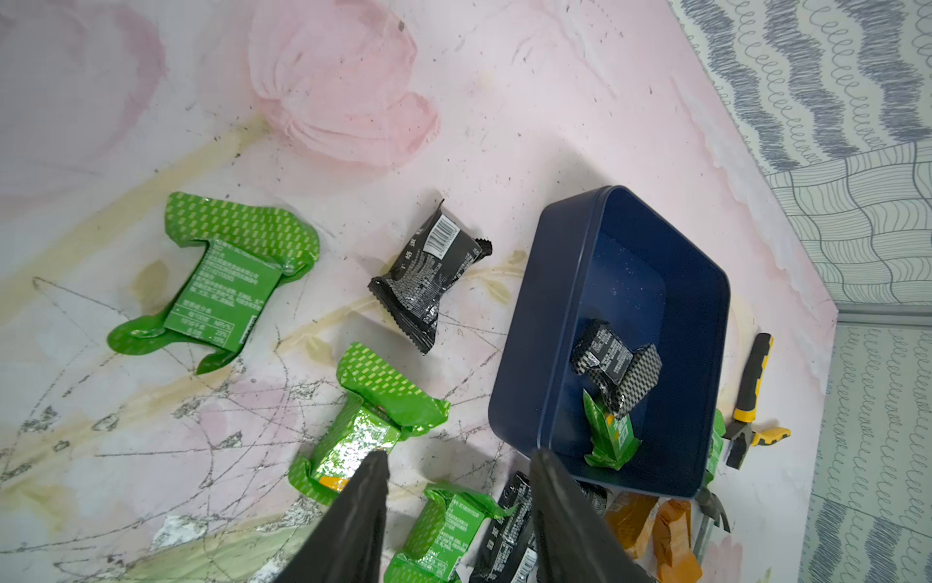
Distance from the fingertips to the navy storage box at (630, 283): 0.28 m.
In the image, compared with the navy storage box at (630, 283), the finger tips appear lower.
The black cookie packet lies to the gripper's right.
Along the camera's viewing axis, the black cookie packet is 0.27 m out.
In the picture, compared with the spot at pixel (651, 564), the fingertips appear higher.
